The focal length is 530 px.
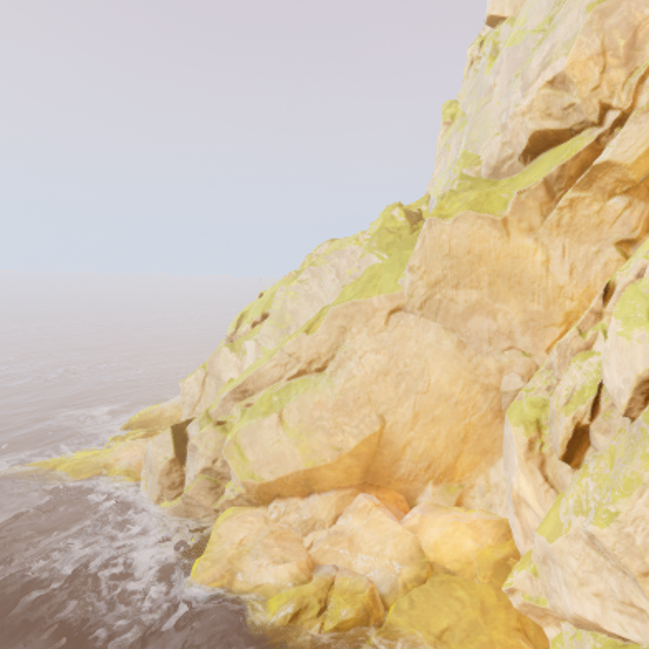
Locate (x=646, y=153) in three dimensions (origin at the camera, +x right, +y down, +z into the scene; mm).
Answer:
(8260, -4403, 12743)

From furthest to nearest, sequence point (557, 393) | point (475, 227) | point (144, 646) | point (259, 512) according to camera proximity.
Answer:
point (259, 512)
point (144, 646)
point (475, 227)
point (557, 393)

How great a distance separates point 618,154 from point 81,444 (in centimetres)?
3526

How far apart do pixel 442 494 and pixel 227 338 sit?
46.0 ft

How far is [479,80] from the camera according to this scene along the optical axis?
20708mm

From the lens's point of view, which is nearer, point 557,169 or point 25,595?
point 557,169

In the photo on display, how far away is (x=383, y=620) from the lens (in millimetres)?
15188

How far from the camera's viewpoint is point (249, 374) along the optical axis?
21.5 m

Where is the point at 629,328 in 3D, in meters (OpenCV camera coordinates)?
(6.86, 0.09, 11.03)

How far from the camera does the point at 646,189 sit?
43.5 ft

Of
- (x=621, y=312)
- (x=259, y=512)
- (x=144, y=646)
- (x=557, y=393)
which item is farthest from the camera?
(x=259, y=512)

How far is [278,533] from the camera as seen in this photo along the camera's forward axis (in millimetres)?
18627

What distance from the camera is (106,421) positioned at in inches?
1664

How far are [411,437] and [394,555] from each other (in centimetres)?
399

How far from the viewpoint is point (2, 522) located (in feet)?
84.1

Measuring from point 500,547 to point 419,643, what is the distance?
13.9ft

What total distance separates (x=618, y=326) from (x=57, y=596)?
20.2m

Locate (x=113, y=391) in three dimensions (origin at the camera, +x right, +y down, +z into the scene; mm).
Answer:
(-19190, 6408, 52640)

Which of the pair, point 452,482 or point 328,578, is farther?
point 452,482

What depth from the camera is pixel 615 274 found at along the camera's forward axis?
501 inches

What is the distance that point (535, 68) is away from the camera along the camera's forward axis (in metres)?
15.2

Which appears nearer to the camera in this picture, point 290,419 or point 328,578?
point 328,578

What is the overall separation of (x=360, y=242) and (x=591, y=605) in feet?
47.2
